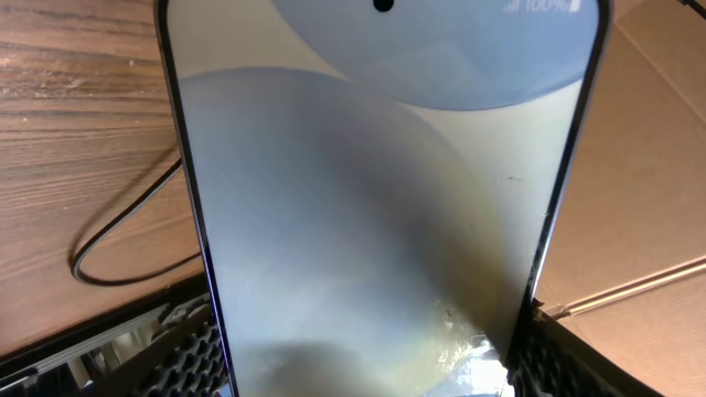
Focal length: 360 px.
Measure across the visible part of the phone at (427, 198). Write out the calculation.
Real size: about 7.4 cm
Opposite edges: (191, 198), (559, 198)
Size in the image = 559 - 191 = 368 px
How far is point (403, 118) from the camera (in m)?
0.066
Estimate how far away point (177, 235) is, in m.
0.316
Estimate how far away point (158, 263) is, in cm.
34.9
